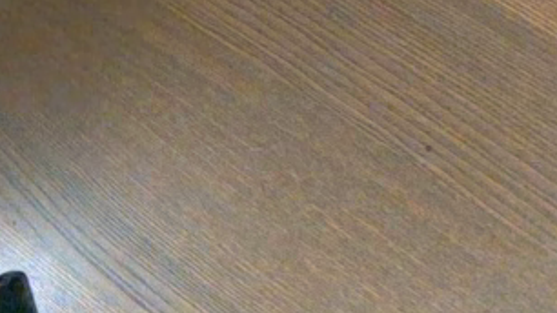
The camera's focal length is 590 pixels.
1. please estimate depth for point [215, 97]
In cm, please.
37.2
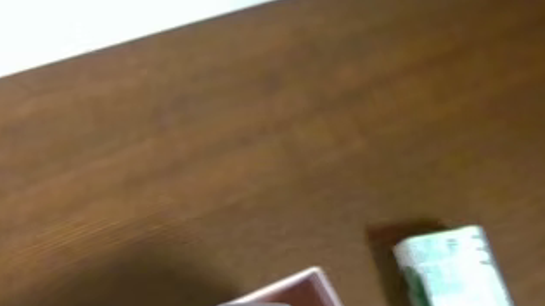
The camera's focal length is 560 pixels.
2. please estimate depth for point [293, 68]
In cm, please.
43.9
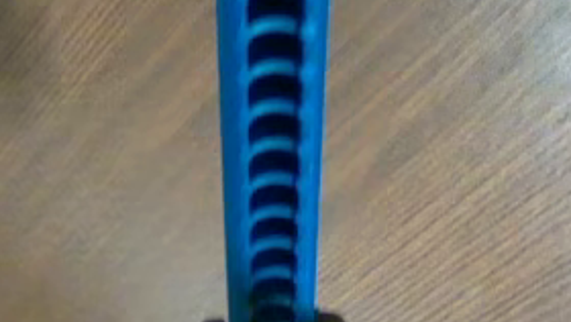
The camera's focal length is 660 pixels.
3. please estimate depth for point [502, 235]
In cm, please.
18.1
